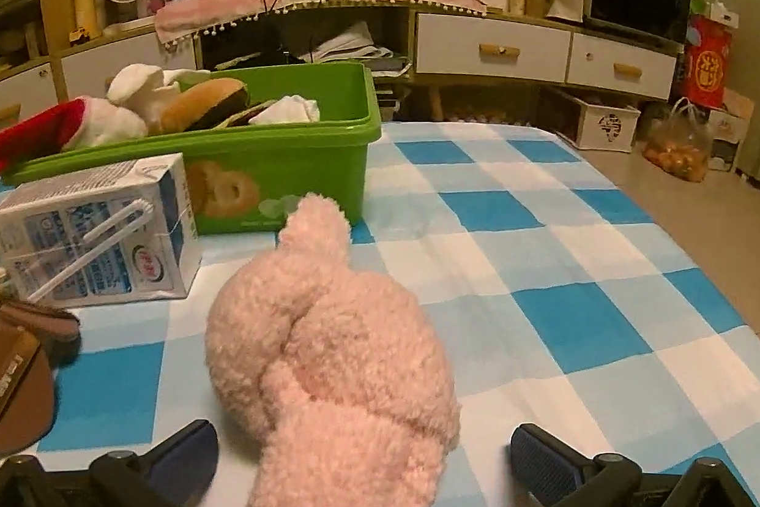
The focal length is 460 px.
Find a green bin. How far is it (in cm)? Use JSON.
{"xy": [248, 176], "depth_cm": 23.5}
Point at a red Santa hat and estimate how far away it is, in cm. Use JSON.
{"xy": [78, 123], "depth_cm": 22.6}
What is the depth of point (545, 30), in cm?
99.7
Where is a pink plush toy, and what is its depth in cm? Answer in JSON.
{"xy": [327, 360], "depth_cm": 12.0}
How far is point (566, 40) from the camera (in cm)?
102.0
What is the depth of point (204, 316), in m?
0.204
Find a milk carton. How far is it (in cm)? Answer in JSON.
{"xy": [106, 233], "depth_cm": 18.6}
